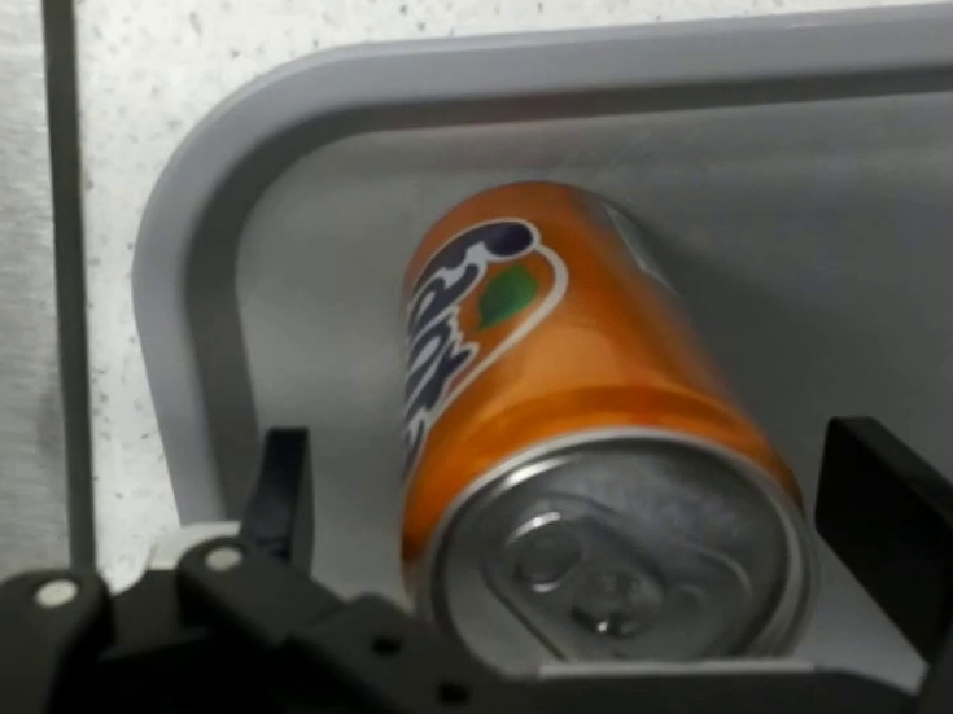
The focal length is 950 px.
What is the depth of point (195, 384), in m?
0.216
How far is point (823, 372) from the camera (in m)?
0.228
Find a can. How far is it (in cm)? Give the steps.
Pixel: (607, 530)
Edge pixels: (405, 435), (742, 411)
Apparent span = √((742 - 405)² + (435 - 411)²) = 338 px
Actual span ≈ 4.9 cm
Depth = focal length × actual span / apparent span = 950 × 4.9 / 338 = 13.8 cm
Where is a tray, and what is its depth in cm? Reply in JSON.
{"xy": [906, 174], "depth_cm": 20.6}
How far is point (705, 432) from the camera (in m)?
0.123
